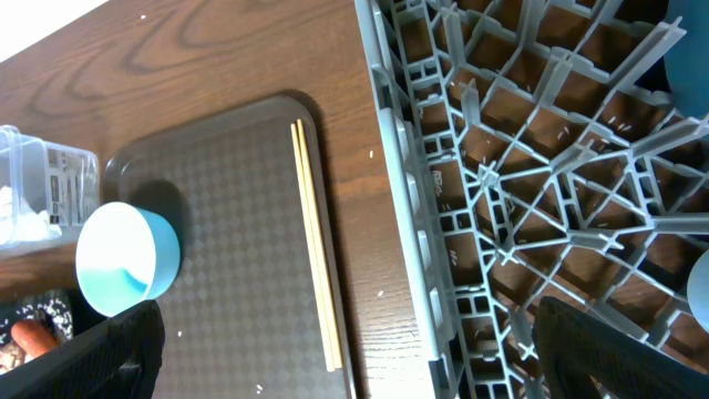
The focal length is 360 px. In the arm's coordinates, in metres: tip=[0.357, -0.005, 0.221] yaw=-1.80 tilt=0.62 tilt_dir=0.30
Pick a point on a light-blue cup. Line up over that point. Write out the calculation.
Light-blue cup: at (129, 244)
Spot straight below the gripper: (428, 275)
Error right in the image ≈ -0.363 m
Error up in the image ≈ 0.011 m
Image right, in the arm's axes = (cos(yaw), sin(yaw)) = (cos(-1.80), sin(-1.80)) = (-0.227, -0.974)
Image up, in the arm's axes = (-sin(yaw), cos(yaw)) = (0.974, -0.227)
Move = error right × image right + error up × image up = -0.363 × (-0.227, -0.974) + 0.011 × (0.974, -0.227) = (0.093, 0.351) m
Goal = tip + move = (0.357, -0.005) + (0.093, 0.351) = (0.450, 0.346) m
Distance to move = √(0.093² + 0.351²) = 0.363 m
Lined up before moving (within 0.02 m)? 0.363 ≥ 0.02, so no
